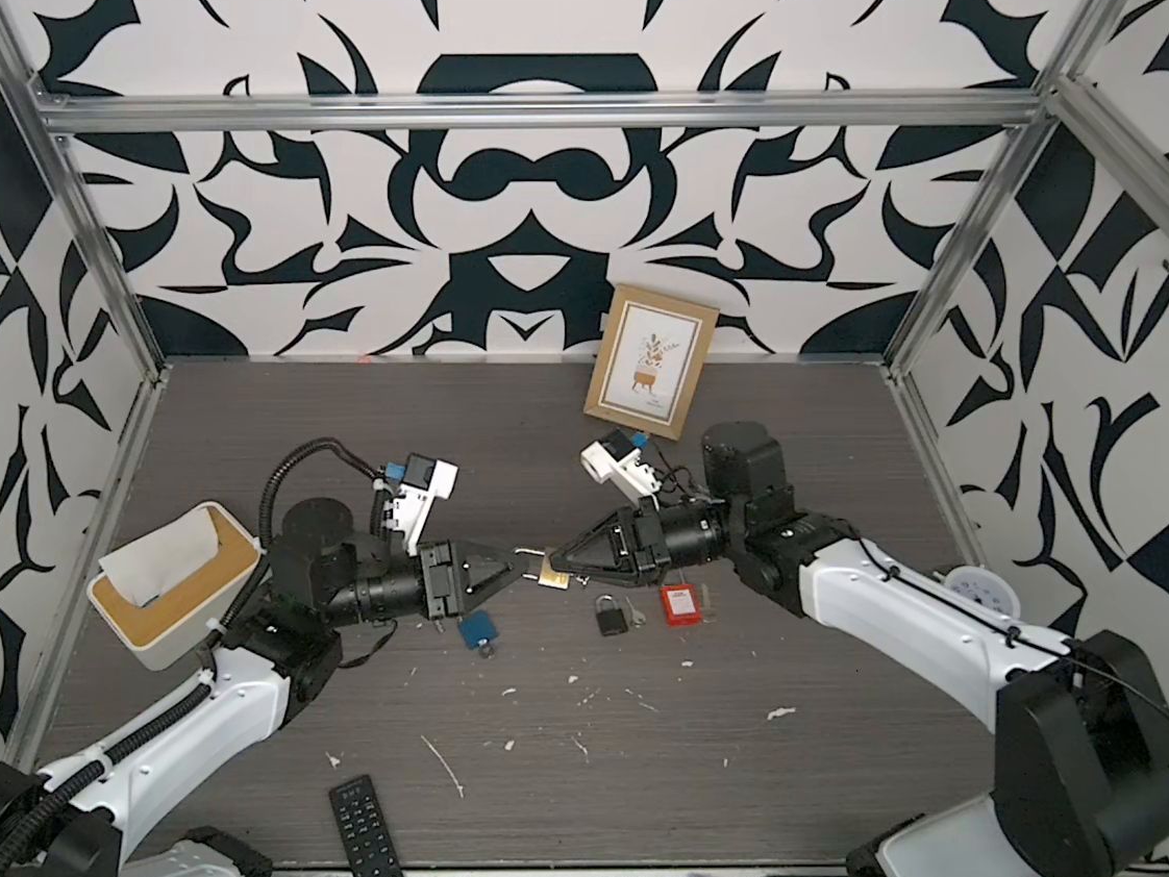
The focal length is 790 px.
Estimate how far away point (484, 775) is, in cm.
85.1
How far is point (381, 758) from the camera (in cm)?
85.9
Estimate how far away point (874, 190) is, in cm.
106.9
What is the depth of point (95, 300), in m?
1.150
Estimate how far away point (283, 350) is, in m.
1.270
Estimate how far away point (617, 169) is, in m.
1.045
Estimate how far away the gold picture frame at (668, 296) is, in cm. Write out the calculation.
Physical size ≈ 14.8 cm
Endpoints: (616, 282), (721, 309)
Size in the image = sqrt((721 - 616)^2 + (309 - 282)^2) = 108 px
Depth = focal length * physical size / size in the image = 790 * 14.8 / 108 = 108.3 cm
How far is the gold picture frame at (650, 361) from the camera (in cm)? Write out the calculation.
Physical size ≈ 15.1 cm
Endpoints: (597, 347), (702, 375)
Size in the image = sqrt((702 - 597)^2 + (375 - 347)^2) = 109 px
Depth = focal length * physical size / size in the image = 790 * 15.1 / 109 = 109.4 cm
